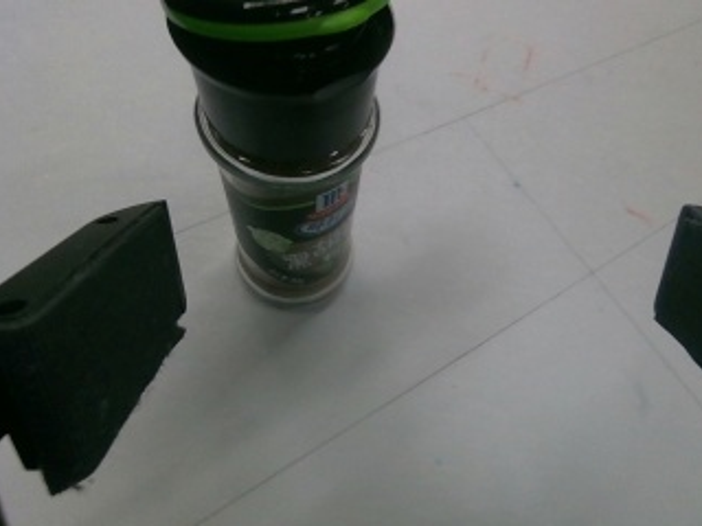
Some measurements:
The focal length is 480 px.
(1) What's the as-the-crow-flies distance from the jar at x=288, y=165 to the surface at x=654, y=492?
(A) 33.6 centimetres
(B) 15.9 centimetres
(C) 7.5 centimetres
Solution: (B) 15.9 centimetres
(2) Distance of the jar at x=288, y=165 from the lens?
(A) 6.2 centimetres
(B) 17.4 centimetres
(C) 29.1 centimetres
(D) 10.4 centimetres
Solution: (D) 10.4 centimetres
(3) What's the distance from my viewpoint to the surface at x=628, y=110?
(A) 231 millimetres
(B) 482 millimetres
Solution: (A) 231 millimetres
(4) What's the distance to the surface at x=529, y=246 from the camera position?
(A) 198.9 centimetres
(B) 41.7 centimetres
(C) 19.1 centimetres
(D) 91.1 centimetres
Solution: (C) 19.1 centimetres
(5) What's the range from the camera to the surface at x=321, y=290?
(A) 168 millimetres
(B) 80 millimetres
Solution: (A) 168 millimetres
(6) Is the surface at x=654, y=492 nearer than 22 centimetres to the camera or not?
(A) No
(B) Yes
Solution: (B) Yes
